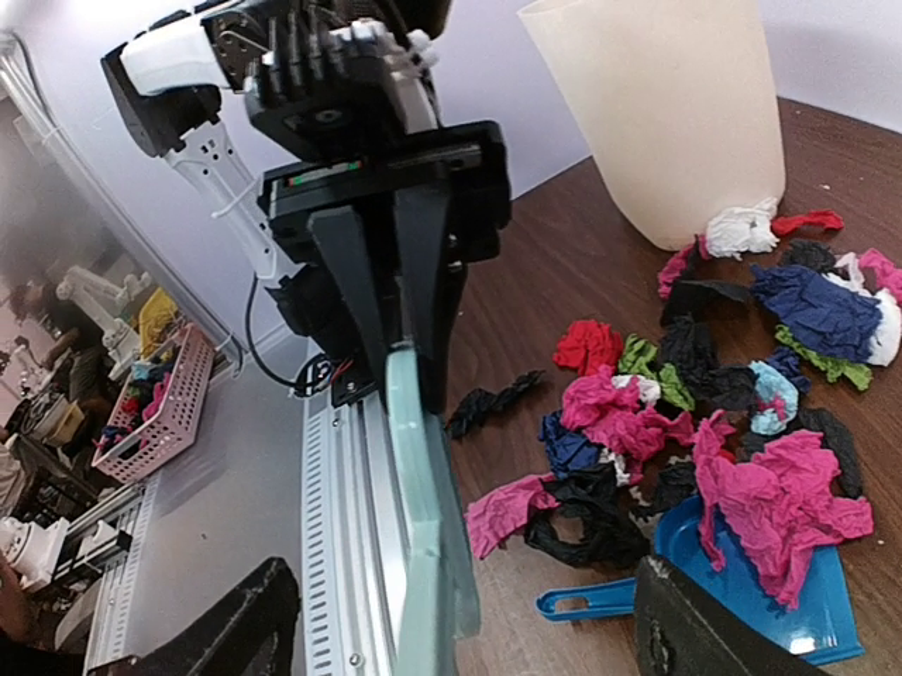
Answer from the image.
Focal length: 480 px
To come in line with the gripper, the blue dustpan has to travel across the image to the left.
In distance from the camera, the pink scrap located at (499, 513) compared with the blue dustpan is farther.
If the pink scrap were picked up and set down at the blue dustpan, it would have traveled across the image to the right.
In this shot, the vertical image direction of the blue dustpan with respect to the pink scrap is down.
